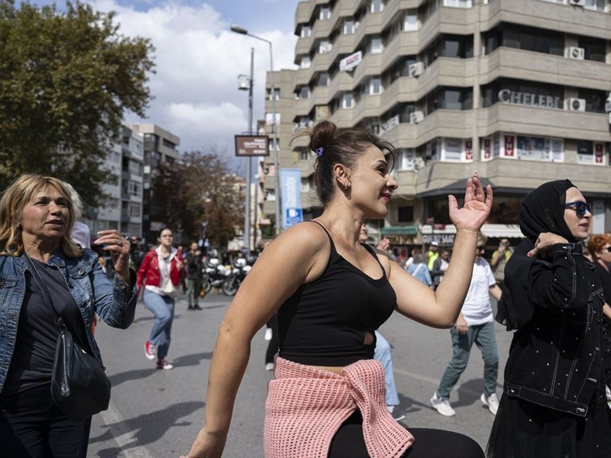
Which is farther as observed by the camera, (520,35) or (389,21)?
(389,21)

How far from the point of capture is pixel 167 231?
8967mm

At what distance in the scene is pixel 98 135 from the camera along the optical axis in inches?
1237

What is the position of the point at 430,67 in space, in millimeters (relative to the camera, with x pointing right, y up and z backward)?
(6985, 9038, -31121)

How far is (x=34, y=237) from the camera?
285 centimetres

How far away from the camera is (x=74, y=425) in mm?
2657

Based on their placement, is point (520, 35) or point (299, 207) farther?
point (520, 35)

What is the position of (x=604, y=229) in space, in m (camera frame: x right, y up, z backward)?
(16.85, -0.05, -30.81)

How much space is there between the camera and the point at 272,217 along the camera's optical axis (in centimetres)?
5771

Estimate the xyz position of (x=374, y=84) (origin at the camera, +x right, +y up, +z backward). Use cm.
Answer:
(468, 978, -3795)

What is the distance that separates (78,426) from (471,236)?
1977 mm

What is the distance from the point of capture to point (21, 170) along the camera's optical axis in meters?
26.4

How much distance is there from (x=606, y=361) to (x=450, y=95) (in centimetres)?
2971

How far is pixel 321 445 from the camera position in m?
1.65

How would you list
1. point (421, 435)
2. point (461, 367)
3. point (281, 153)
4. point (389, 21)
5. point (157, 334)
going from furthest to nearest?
point (281, 153)
point (389, 21)
point (157, 334)
point (461, 367)
point (421, 435)

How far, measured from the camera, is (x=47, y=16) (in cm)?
2651

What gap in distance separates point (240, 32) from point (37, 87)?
12.5 m

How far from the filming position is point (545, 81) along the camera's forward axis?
1142 inches

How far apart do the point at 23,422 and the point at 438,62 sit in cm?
3040

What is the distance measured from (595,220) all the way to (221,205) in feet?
104

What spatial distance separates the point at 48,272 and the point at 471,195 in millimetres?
2001

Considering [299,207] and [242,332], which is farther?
[299,207]

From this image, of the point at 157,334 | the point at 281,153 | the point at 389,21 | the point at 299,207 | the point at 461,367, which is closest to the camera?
the point at 461,367
